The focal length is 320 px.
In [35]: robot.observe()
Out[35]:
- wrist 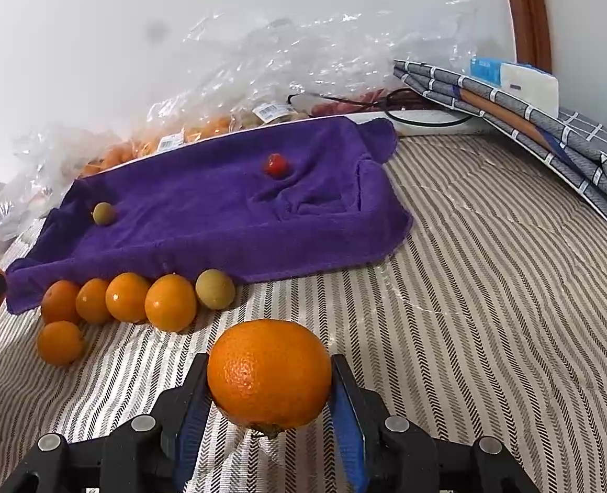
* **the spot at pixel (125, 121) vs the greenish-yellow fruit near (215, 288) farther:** spot at pixel (125, 121)
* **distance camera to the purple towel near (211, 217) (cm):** 27.2
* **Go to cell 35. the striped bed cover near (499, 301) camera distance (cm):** 15.8
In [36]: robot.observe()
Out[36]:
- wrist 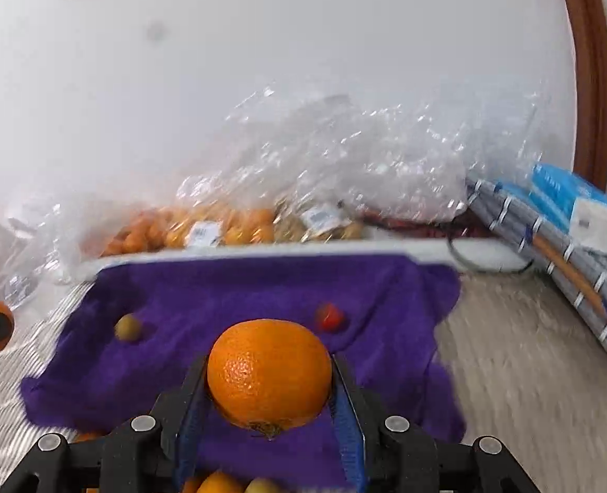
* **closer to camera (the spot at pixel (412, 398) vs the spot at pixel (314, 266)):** spot at pixel (412, 398)
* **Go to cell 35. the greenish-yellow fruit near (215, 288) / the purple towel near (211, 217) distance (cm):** 10.7
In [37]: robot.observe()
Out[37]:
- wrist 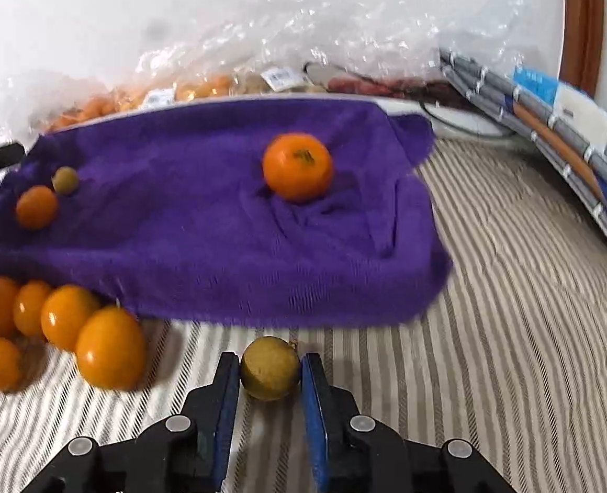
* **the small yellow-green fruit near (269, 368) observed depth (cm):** 10.5
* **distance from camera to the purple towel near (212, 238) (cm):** 18.4
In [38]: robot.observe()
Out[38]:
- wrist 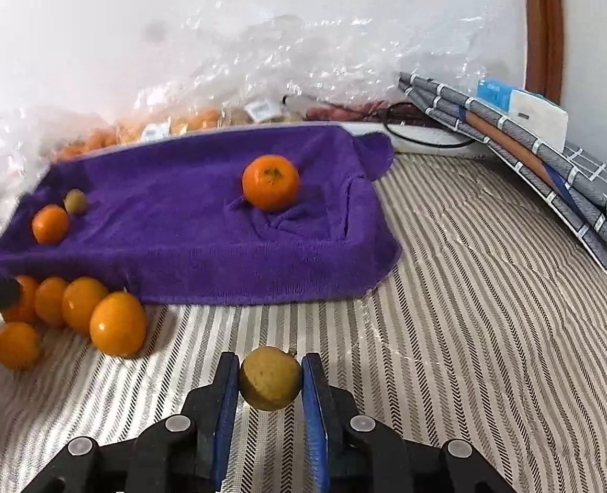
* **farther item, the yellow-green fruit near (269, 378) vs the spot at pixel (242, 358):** spot at pixel (242, 358)
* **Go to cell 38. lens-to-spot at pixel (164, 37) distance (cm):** 40.4
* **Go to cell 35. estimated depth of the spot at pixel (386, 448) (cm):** 6.8
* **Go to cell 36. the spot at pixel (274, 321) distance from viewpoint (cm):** 10.9
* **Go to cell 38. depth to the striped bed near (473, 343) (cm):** 15.1
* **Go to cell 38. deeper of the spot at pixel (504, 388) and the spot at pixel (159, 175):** spot at pixel (159, 175)
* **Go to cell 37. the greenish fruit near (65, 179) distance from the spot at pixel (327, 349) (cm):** 26.2
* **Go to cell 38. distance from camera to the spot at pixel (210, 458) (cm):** 6.0
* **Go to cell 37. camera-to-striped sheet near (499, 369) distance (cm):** 12.5
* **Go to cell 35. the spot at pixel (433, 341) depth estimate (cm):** 14.9
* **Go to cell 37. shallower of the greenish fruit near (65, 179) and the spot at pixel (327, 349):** spot at pixel (327, 349)
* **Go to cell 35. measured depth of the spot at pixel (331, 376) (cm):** 10.3
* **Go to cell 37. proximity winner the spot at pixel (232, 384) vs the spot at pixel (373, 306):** spot at pixel (232, 384)
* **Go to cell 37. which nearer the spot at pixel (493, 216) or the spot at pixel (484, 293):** spot at pixel (484, 293)
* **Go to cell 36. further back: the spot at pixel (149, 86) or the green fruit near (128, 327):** spot at pixel (149, 86)
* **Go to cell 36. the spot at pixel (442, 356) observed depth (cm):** 24.0
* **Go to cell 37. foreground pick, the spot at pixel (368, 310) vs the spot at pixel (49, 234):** spot at pixel (368, 310)
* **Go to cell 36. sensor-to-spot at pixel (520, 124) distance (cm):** 38.4
